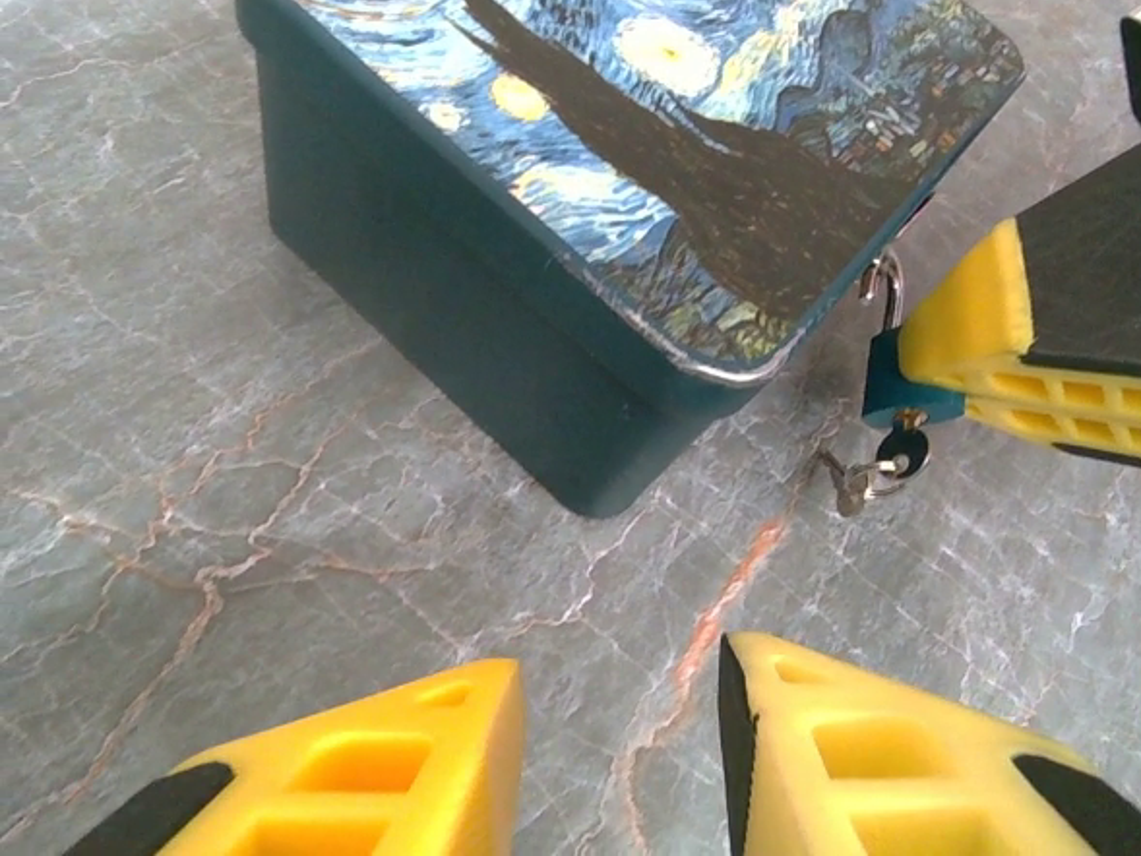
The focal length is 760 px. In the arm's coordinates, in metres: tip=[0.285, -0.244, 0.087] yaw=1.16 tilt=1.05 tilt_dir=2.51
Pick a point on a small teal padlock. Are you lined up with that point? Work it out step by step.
Small teal padlock: at (897, 401)
Spot straight below the gripper: (494, 749)
Gap right in the picture ≈ 0.085 m
Gap up in the picture ≈ 0.075 m
Picture right, in the arm's axes = (cos(yaw), sin(yaw)) = (cos(1.16), sin(1.16)) = (0.399, 0.917)
Picture up, in the arm's axes = (-sin(yaw), cos(yaw)) = (-0.917, 0.399)
Move = gap right × picture right + gap up × picture up = 0.085 × (0.399, 0.917) + 0.075 × (-0.917, 0.399) = (-0.035, 0.108) m
New position = tip + move = (0.285, -0.244) + (-0.035, 0.108) = (0.250, -0.136) m
Length of the move = √((-0.035)² + 0.108²) = 0.114 m
Lined up (within 0.02 m)? 0.114 ≥ 0.02, so no
